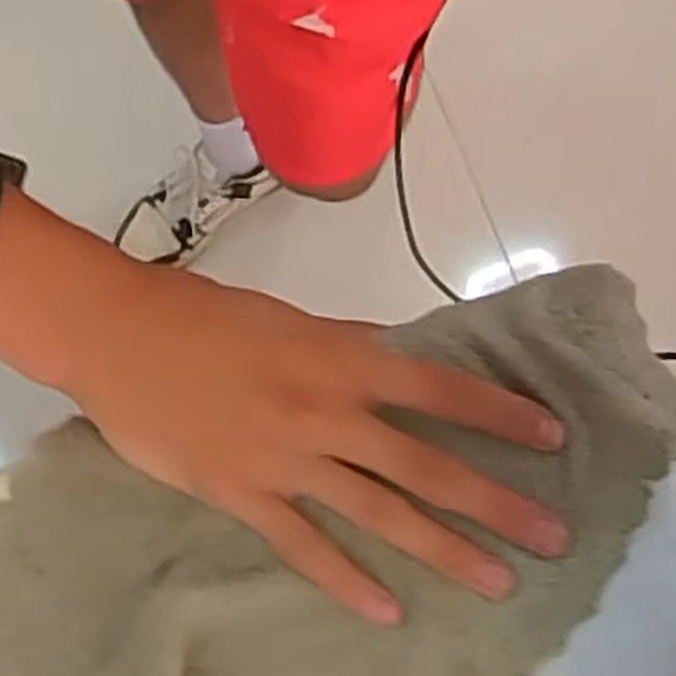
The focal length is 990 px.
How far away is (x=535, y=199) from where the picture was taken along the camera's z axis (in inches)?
76.03

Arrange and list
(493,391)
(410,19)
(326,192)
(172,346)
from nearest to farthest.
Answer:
(172,346), (493,391), (410,19), (326,192)

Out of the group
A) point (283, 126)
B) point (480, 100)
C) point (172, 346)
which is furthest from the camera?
point (480, 100)

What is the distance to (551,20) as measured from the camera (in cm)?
198.3

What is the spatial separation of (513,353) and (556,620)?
0.10 meters

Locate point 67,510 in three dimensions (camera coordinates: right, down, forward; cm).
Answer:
(-10.3, 6.6, 37.0)

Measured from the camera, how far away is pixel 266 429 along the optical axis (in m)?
0.35

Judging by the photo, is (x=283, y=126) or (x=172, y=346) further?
(x=283, y=126)

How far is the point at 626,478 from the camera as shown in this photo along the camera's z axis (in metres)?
0.37

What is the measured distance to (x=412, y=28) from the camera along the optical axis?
65.7 centimetres

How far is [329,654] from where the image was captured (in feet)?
1.17

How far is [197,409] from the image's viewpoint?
34.5 cm

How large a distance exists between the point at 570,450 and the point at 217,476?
0.437ft

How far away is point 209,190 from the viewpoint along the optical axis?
133.4 cm

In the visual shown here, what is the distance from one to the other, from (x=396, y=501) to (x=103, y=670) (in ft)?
0.40

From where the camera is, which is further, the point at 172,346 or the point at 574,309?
the point at 574,309

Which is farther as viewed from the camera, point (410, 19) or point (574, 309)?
point (410, 19)

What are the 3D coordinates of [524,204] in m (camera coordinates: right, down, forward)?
(0.355, -0.253, 1.946)

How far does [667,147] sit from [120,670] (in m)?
1.60

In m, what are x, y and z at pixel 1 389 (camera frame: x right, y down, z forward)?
(-0.481, 0.074, 1.394)

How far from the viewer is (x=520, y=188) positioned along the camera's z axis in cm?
195.6

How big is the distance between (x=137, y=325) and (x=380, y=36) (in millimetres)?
364

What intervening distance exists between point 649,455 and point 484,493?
6.2 cm
